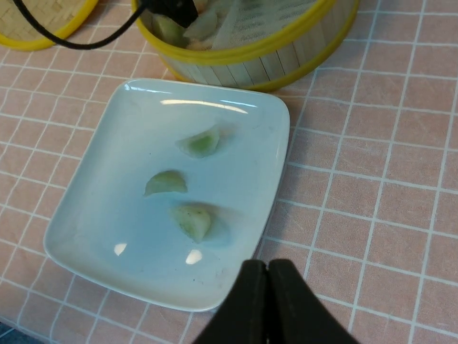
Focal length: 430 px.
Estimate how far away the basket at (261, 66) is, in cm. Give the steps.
True size ≈ 19.7 cm
Edge pixels: (159, 54), (340, 42)
Size in the image = √((340 - 159)² + (54 - 42)²) = 181 px
Depth = focal length · true size / size in the image = 430 · 19.7 / 181 = 46.8 cm
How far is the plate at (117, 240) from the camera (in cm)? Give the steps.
True size ≈ 23.7 cm
Edge pixels: (129, 295), (212, 86)
Size in the image = √((212 - 129)² + (295 - 86)²) = 225 px
Depth = focal length · true size / size in the image = 430 · 23.7 / 225 = 45.3 cm
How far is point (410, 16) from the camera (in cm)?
46.3
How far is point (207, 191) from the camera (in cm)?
44.9
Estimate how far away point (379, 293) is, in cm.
35.9
